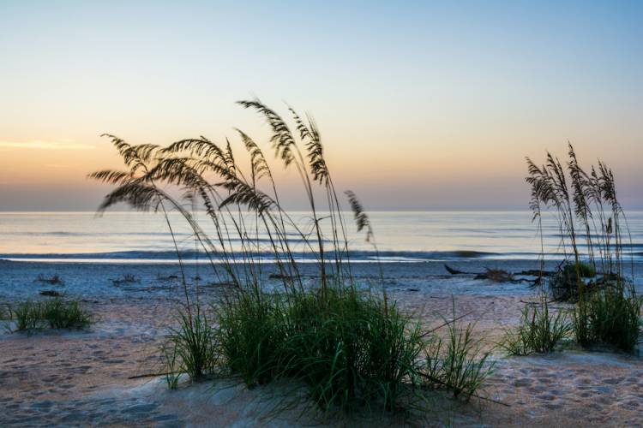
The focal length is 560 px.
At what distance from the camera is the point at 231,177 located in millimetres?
5004

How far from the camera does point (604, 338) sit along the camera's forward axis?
6.57 metres

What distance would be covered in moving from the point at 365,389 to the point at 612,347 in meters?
3.83

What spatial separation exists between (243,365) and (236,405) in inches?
12.5

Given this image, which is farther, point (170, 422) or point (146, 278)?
point (146, 278)

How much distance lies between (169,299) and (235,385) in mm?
9624

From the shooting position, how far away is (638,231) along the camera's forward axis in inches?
2176

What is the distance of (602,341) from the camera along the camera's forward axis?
6555 millimetres

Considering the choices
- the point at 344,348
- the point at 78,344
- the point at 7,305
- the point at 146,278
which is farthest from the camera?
the point at 146,278

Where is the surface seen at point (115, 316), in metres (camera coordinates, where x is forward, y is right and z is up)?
(10.92, -4.06, -2.02)

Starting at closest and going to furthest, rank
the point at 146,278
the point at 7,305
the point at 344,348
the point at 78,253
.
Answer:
the point at 344,348 → the point at 7,305 → the point at 146,278 → the point at 78,253

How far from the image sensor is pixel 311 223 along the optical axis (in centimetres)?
495

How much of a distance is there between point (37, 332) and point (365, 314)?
6380 millimetres

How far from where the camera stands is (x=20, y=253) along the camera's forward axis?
35656 mm

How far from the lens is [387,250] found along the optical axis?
38.8 metres

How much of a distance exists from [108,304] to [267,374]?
9324 millimetres

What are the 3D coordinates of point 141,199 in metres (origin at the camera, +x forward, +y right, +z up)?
(4.92, -1.59, 0.13)

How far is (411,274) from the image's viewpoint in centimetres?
2239

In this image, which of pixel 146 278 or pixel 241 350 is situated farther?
pixel 146 278

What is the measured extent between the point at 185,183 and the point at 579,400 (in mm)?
4046

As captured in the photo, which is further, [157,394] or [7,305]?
[7,305]

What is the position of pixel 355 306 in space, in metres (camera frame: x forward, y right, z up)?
(4.59, 0.28, -0.77)

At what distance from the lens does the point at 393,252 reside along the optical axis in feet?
122
